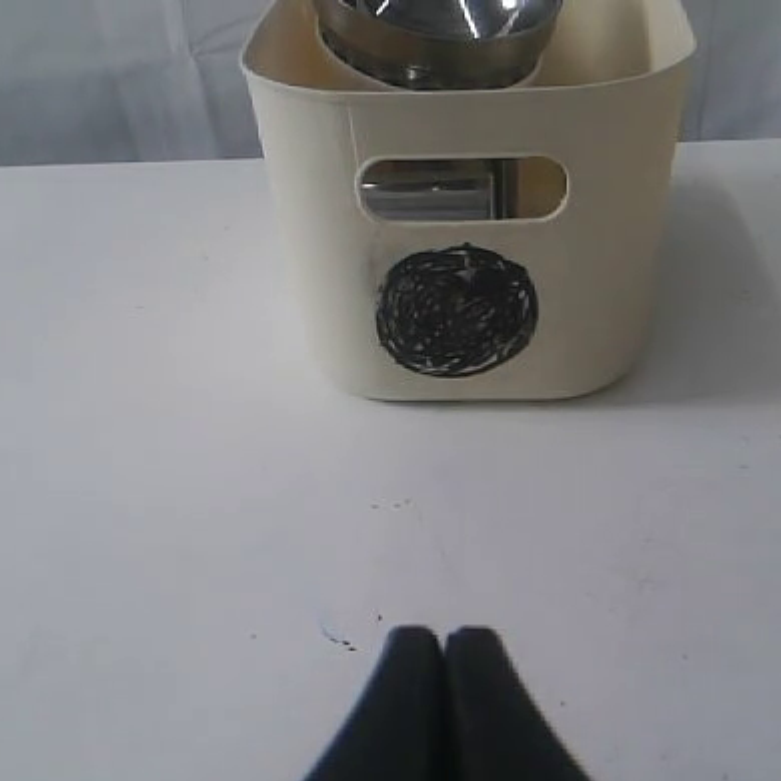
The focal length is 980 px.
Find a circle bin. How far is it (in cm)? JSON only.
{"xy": [523, 305], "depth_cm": 40.5}
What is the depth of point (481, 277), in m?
0.40
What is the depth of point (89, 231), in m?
0.61
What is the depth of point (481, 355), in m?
0.42
